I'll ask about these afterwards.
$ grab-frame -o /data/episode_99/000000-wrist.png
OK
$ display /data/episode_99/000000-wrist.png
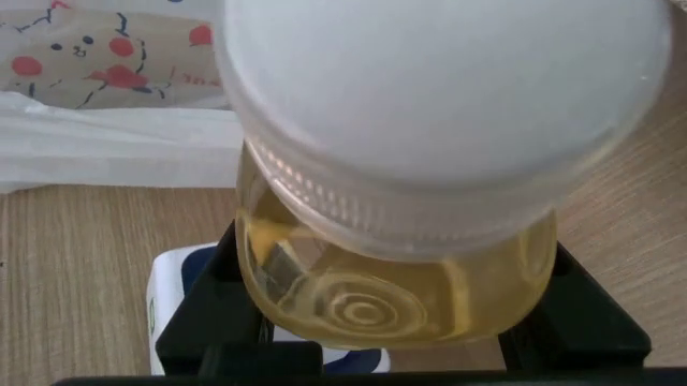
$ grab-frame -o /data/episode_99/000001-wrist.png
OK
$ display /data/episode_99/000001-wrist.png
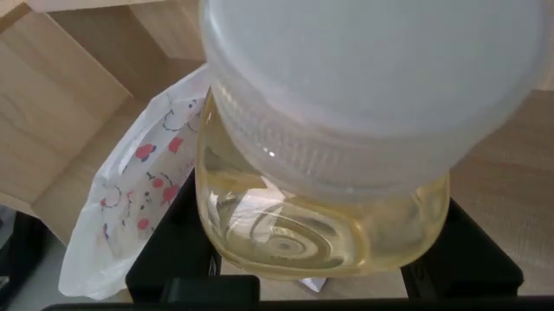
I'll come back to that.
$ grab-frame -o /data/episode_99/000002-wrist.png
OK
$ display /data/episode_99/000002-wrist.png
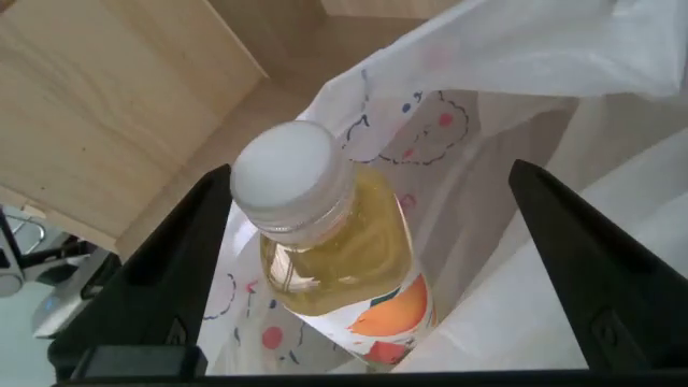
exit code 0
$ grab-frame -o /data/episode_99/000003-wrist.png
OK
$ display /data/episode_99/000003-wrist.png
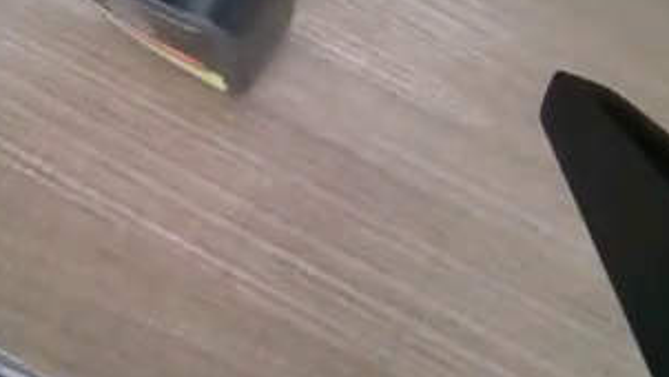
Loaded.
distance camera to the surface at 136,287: 24.1 centimeters
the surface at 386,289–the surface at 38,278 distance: 11.8 centimeters
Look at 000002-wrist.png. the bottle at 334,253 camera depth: 12.2 centimeters
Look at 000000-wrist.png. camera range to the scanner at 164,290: 15.9 centimeters
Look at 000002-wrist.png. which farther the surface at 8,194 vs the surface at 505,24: the surface at 8,194
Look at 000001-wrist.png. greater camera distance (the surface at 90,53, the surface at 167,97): the surface at 90,53
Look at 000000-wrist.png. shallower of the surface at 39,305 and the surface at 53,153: the surface at 39,305
